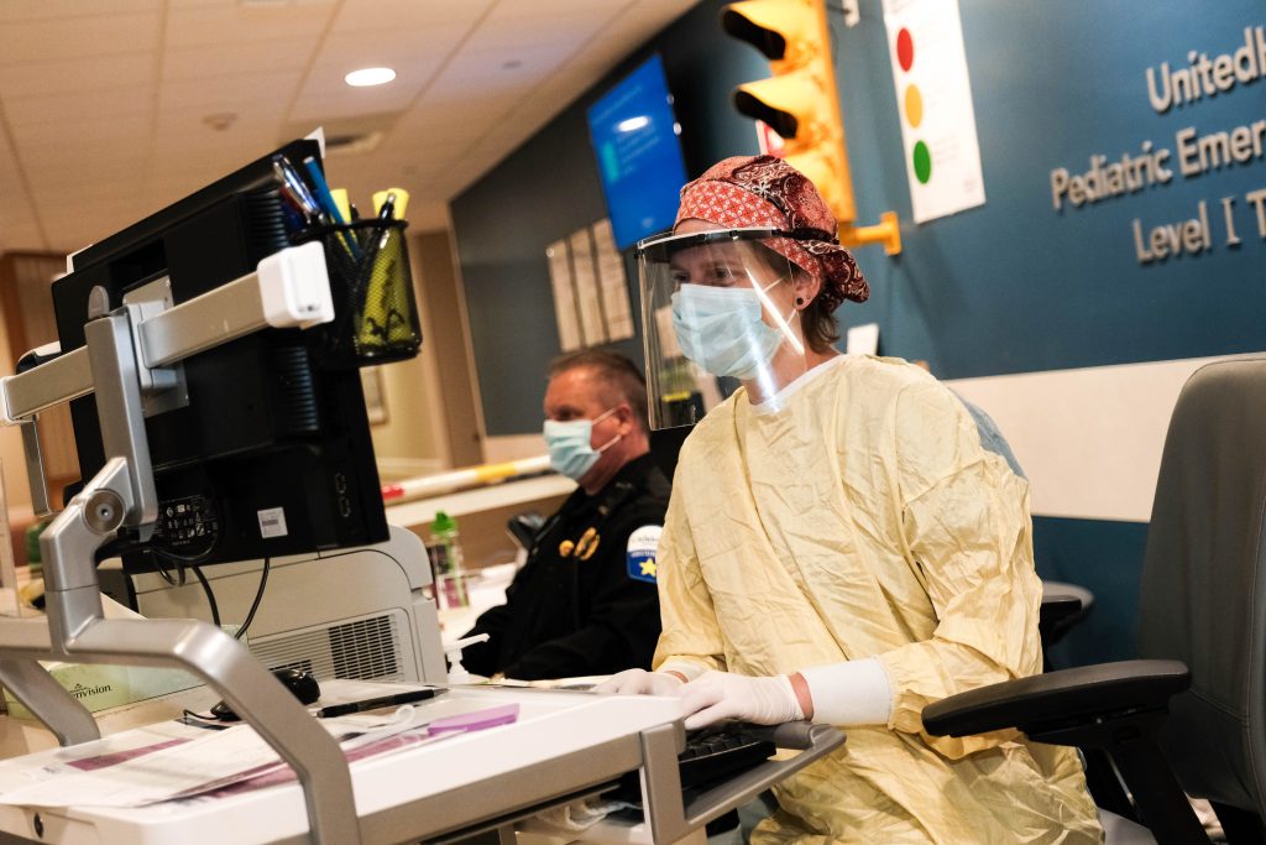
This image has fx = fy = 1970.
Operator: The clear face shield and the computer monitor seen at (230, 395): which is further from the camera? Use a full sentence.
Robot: Checking the clear face shield against the computer monitor seen at (230, 395), the farther from the camera turns out to be the clear face shield.
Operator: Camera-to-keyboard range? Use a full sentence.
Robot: In this image, the depth of the keyboard is roughly 1.79 metres.
